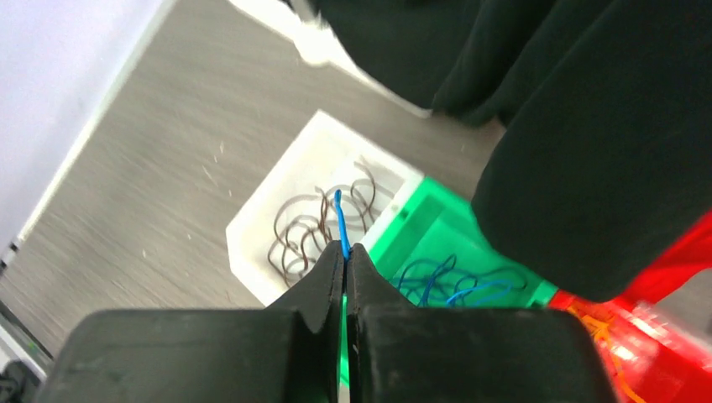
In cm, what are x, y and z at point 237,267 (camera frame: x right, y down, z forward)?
(-11.4, 6.1, 36.1)

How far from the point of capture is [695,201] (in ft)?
0.340

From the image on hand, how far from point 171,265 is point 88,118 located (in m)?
0.380

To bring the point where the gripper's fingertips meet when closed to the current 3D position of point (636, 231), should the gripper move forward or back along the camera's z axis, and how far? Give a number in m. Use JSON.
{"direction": "back", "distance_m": 0.026}

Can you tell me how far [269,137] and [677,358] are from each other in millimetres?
430

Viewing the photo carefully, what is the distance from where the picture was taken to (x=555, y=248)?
156 mm

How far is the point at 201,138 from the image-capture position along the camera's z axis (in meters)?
0.479

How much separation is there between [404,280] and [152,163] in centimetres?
38.0

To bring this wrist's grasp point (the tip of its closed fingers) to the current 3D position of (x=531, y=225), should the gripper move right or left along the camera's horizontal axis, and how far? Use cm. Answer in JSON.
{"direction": "right", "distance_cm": 7.9}

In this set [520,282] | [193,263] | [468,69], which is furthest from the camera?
[193,263]

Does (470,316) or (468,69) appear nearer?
(470,316)

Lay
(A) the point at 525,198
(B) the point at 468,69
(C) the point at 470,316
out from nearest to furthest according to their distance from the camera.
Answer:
(C) the point at 470,316, (A) the point at 525,198, (B) the point at 468,69

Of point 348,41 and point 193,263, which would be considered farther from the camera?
point 193,263

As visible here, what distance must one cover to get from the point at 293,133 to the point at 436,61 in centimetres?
18.9

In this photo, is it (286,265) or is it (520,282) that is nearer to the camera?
(520,282)

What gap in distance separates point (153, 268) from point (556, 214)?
1.481ft

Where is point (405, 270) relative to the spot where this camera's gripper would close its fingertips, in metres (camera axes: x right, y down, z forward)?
(0.053, 0.042, 0.189)

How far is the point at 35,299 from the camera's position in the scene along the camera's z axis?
0.493m

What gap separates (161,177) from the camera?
0.483 meters

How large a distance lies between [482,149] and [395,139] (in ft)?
0.296

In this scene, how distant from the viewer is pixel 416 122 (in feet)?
1.279

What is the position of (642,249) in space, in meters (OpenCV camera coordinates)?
(0.110, 0.017, 0.135)

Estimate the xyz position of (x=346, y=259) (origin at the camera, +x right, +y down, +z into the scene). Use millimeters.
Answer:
(-2, 18, 123)

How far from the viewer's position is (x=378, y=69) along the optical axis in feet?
1.236

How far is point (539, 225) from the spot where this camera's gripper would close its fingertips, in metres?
0.081

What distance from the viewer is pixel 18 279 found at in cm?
51.4

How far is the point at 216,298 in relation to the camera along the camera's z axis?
1.333 feet
